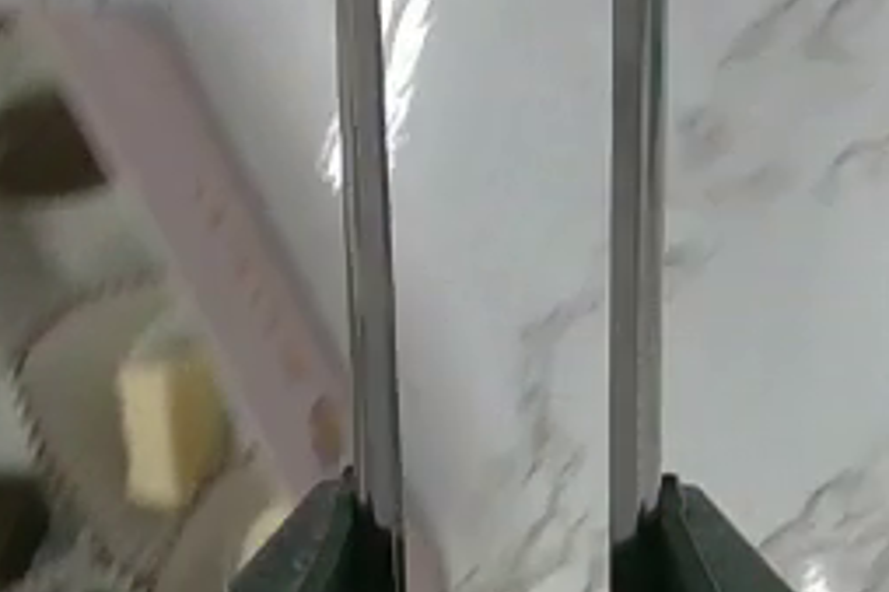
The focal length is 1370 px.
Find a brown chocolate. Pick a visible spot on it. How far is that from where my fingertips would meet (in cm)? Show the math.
Where the fingertips would meet: pixel (511, 517), depth ~ 14.9 cm
Brown chocolate: pixel (33, 148), depth ~ 33.1 cm
Forward = object depth - fingertip depth = 33.1 - 14.9 = 18.2 cm
Right of the fingertips ~ -11.8 cm
Down from the fingertips ~ -6.3 cm
Total distance = sqrt(forward**2 + right**2 + down**2) = sqrt(18.2**2 + (-11.8)**2 + (-6.3)**2) = 22.6 cm
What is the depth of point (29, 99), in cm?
32.9
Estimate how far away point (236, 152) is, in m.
0.342
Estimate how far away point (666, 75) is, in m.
0.316
